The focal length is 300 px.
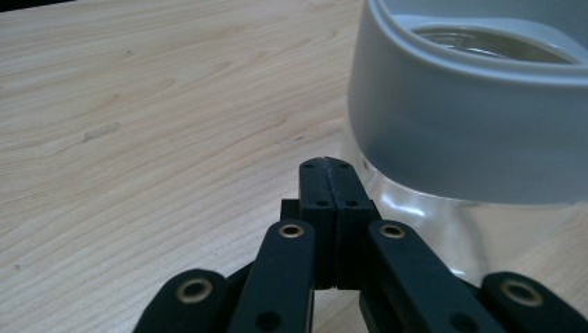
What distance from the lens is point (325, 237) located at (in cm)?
8.2

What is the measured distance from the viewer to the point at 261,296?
2.11 inches

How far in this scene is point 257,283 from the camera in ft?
0.185

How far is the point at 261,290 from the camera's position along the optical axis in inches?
2.16

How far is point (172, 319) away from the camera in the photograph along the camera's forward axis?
0.050 meters

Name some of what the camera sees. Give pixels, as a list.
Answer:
- jar (473, 113)

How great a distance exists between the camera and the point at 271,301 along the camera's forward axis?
0.052 meters

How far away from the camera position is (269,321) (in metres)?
0.050
